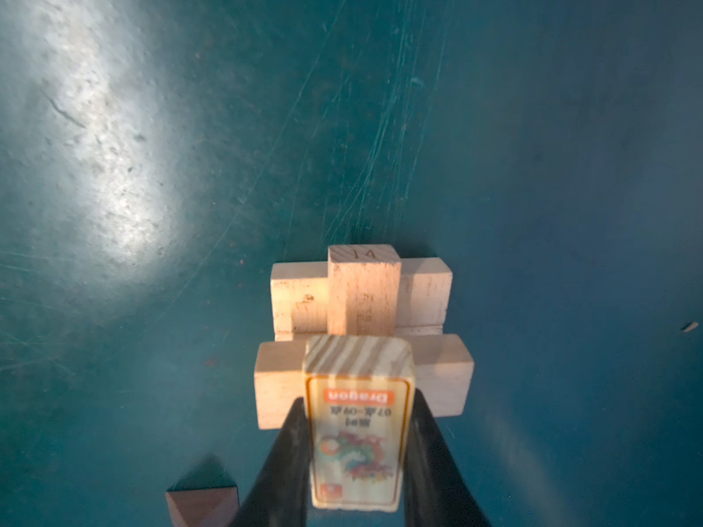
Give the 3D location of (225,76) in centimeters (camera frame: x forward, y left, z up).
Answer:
(9.5, 4.3, 6.0)

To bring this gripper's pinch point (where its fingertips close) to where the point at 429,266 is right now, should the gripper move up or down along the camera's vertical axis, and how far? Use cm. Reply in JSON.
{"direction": "up", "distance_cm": 4.3}

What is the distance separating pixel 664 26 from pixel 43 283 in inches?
10.19

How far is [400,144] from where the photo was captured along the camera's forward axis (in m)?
0.113

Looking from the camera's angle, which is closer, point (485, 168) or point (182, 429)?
point (485, 168)

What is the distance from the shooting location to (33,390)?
5.40 inches

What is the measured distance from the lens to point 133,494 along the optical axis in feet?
0.578

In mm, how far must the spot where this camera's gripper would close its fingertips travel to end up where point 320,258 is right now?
57

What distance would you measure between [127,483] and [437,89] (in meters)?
0.247

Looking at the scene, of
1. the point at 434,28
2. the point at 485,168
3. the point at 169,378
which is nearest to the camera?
the point at 434,28

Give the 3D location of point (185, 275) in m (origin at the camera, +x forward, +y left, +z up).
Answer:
(0.124, 0.071, -0.004)

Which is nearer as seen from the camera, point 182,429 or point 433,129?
point 433,129

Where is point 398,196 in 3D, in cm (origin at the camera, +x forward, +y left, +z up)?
(12.2, -1.9, 2.6)

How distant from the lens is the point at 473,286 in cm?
14.6

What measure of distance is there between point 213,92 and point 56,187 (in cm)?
6.8

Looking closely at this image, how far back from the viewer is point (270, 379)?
0.099 meters

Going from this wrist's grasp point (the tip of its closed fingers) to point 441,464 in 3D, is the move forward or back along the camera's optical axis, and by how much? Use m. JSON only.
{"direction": "back", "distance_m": 0.035}

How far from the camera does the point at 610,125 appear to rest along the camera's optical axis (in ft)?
0.399

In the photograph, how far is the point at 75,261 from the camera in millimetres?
115

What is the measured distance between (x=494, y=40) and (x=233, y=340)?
6.18 inches

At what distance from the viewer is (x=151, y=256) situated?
118 millimetres

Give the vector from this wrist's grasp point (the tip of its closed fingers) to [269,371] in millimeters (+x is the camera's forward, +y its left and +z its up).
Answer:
(1, 22, 11)

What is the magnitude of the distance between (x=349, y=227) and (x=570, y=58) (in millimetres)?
102

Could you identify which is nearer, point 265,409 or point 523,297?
point 265,409

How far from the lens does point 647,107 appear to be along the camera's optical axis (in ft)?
0.395

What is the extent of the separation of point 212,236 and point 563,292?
17.0 centimetres

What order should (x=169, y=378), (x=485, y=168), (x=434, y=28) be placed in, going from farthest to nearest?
(x=169, y=378)
(x=485, y=168)
(x=434, y=28)
